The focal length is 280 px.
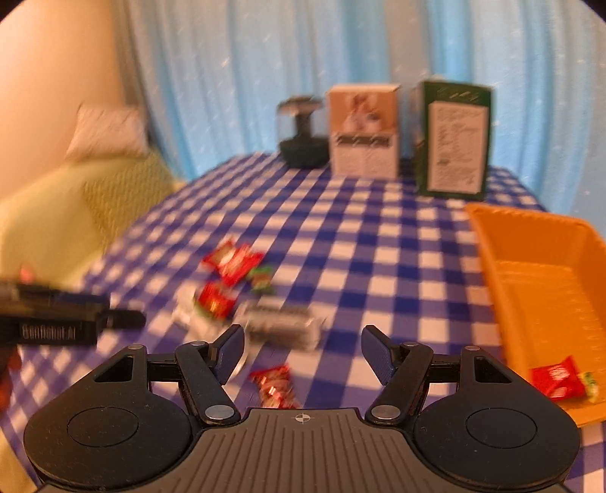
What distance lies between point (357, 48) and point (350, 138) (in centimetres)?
42.3

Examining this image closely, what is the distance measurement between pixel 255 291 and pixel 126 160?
1.248 meters

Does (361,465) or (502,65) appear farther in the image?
(502,65)

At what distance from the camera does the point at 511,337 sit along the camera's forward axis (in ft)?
0.485

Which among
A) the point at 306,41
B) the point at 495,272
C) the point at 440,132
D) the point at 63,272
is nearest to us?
the point at 495,272

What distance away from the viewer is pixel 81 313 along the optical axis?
0.129 meters

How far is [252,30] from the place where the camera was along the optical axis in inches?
28.50

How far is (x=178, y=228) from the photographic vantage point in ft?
1.520

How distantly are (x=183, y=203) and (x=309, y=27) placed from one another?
64.3 centimetres

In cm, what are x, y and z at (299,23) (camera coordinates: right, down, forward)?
(-0.5, -72.6, 63.7)

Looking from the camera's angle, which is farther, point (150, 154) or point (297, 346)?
point (150, 154)

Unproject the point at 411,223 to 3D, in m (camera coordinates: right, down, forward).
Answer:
(0.159, -0.056, 0.386)

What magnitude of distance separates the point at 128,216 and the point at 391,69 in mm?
1133

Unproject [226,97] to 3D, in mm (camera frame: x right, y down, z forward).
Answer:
(-288, -637, 939)

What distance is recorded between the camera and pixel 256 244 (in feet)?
1.288

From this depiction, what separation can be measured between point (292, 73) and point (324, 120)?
1.124 ft

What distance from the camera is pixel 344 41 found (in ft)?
2.063

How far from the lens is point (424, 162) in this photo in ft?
1.359

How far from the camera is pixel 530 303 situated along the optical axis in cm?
23.6

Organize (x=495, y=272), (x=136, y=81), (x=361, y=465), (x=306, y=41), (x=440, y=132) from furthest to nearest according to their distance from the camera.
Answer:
(x=136, y=81)
(x=306, y=41)
(x=440, y=132)
(x=495, y=272)
(x=361, y=465)

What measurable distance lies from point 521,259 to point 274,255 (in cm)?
32.8

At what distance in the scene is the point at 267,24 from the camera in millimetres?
685
